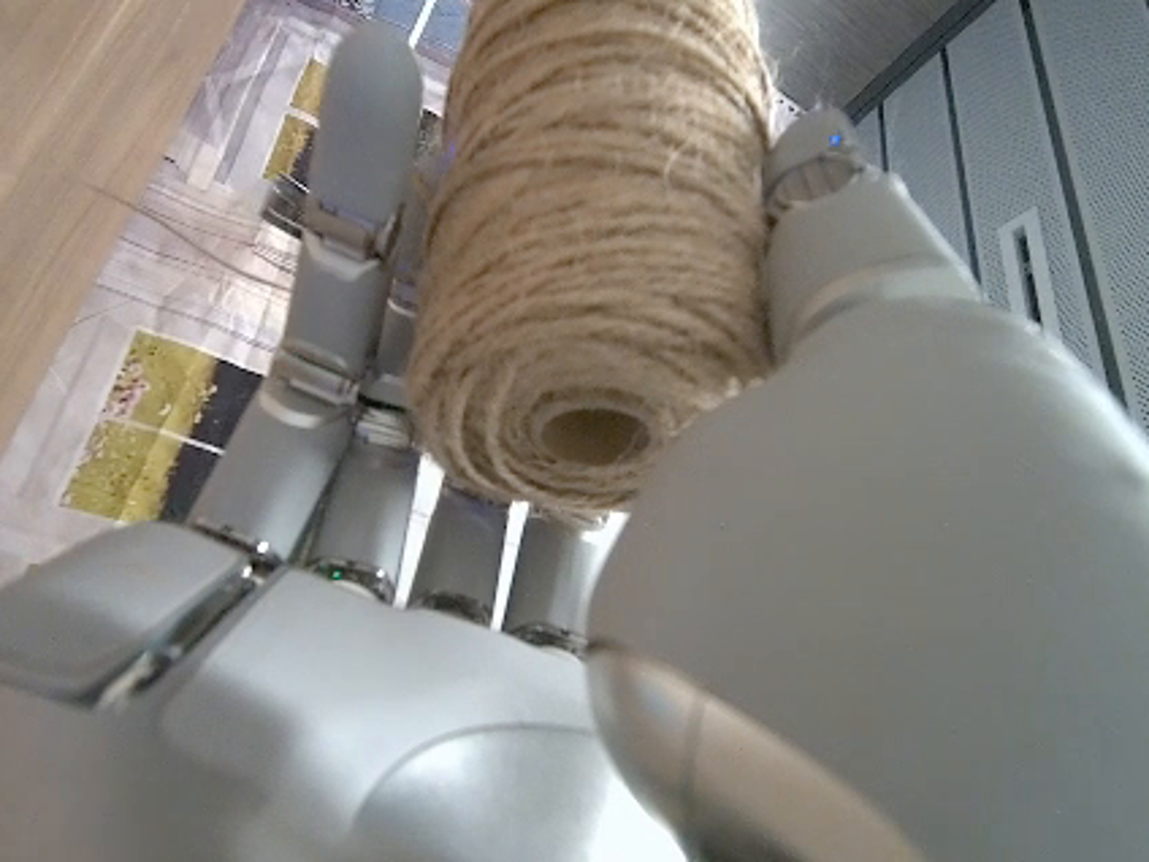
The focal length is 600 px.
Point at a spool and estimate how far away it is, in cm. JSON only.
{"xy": [602, 204], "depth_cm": 8.2}
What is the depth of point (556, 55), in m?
0.091
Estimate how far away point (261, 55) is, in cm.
64.8
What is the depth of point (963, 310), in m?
0.061
